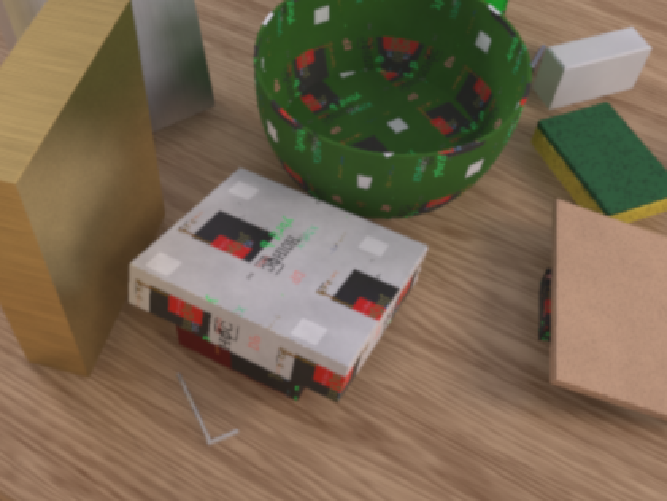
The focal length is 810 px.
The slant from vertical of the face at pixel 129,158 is 0 degrees.
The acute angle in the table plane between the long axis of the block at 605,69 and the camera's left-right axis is 22 degrees.
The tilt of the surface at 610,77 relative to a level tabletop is 90 degrees.
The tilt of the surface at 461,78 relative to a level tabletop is 69 degrees.
